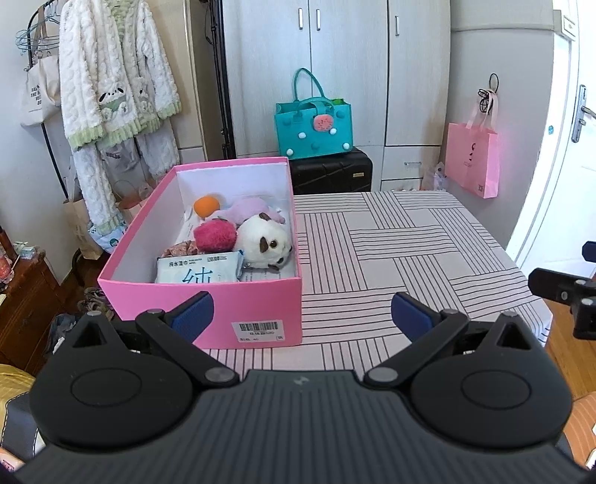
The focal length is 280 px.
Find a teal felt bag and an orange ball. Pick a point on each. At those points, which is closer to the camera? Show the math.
Teal felt bag: at (313, 126), depth ~ 98.6 cm
Orange ball: at (205, 205), depth ~ 44.5 cm
Comparison: 44.5 < 98.6
Closer: orange ball
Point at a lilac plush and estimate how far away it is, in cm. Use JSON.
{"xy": [243, 209], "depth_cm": 41.8}
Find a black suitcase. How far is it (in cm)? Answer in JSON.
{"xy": [344, 172], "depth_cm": 106.1}
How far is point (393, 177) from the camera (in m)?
1.361
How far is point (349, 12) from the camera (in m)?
0.878
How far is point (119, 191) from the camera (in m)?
1.317
